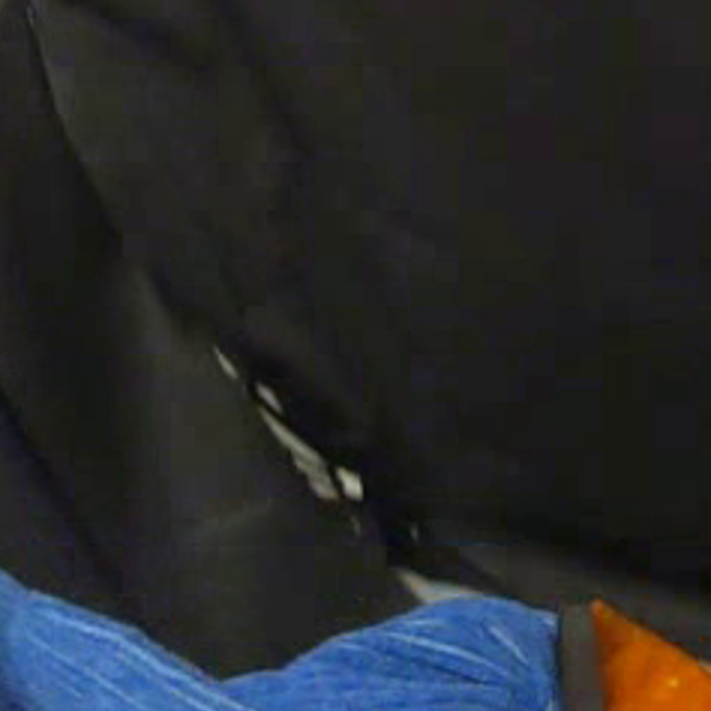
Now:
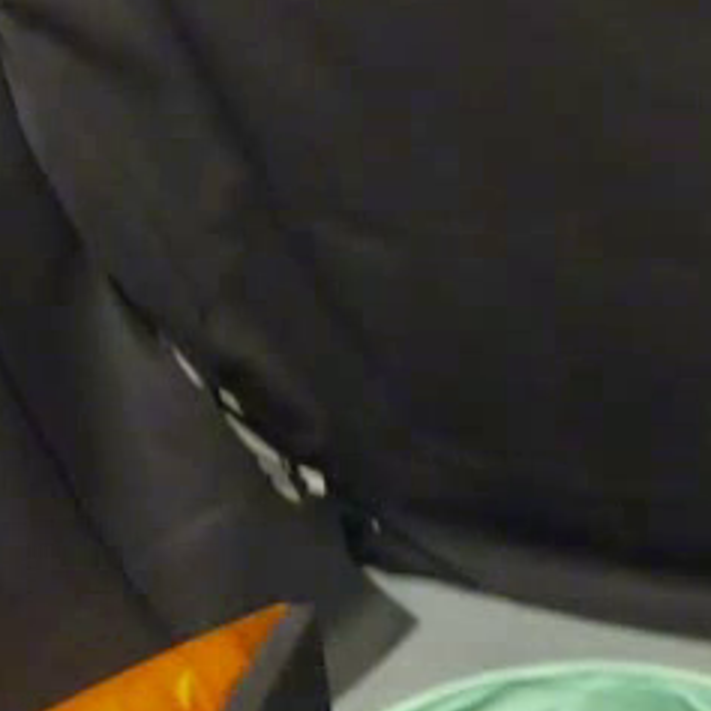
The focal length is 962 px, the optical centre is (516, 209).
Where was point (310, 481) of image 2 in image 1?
[346, 483]
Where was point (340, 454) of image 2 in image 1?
[381, 456]
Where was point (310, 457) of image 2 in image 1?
[348, 458]
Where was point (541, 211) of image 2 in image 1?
[591, 212]
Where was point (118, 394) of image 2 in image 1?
[150, 384]
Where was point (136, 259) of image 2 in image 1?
[174, 247]
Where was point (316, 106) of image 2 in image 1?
[355, 92]
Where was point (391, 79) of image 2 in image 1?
[432, 64]
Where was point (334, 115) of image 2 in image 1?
[374, 102]
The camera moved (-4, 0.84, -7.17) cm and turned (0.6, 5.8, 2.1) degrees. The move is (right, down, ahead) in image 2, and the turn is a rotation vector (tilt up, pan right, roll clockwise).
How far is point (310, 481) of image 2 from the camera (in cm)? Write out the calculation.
Match in image 1: (346, 483)
Lens distortion: too large to triangulate
Depth: about 123.6 cm
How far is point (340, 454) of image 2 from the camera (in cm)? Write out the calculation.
Match in image 1: (381, 456)
Lens distortion: too large to triangulate
Depth: about 118.4 cm
